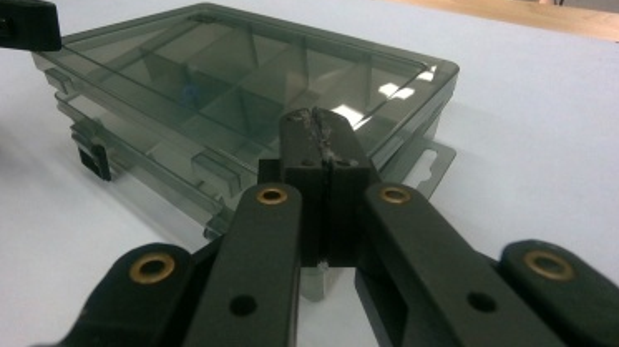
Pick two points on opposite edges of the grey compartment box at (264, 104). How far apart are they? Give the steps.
Real span: about 21.0 cm
Edge pixels: (79, 151), (445, 60)
Apparent span = sqrt((445 - 79)^2 + (151 - 60)^2) = 377 px
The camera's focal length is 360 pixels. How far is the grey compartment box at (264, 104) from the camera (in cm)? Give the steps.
Depth = focal length * real span / apparent span = 360 * 21.0 / 377 = 20.1 cm
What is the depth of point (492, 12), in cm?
36.3
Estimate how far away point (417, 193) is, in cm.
7.7
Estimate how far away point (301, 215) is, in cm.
7.0
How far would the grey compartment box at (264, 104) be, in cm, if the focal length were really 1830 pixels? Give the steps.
Depth = focal length * real span / apparent span = 1830 * 21.0 / 377 = 101.9 cm
